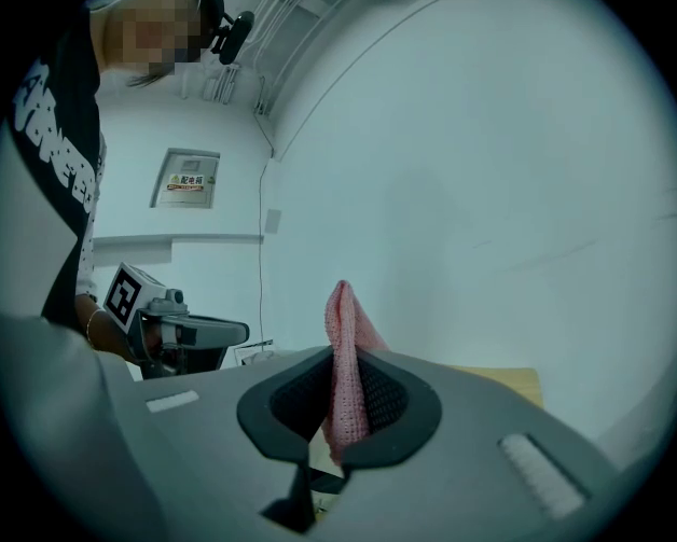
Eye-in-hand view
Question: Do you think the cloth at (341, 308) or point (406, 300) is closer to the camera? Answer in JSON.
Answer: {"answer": "cloth at (341, 308)"}

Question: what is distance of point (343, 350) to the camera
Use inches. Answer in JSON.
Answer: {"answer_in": 3.6}

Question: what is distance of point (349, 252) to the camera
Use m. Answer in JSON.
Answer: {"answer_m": 0.621}

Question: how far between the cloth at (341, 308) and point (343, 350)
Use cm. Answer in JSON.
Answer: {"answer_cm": 2.8}

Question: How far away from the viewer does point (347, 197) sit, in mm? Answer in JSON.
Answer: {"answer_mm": 611}

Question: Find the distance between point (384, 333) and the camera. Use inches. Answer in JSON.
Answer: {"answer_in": 20.2}

